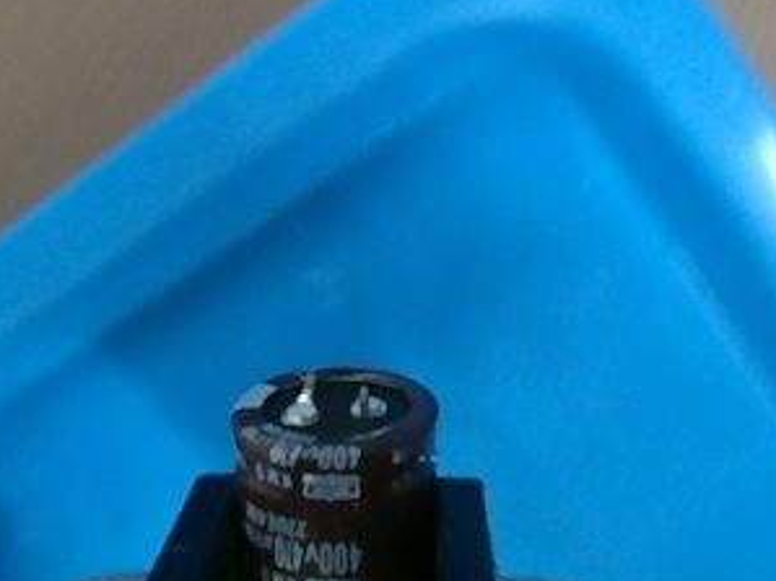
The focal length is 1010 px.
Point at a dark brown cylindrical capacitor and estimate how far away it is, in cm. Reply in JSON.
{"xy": [336, 457], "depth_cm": 12.9}
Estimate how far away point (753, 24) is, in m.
0.169
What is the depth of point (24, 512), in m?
0.202
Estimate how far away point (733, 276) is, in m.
0.168
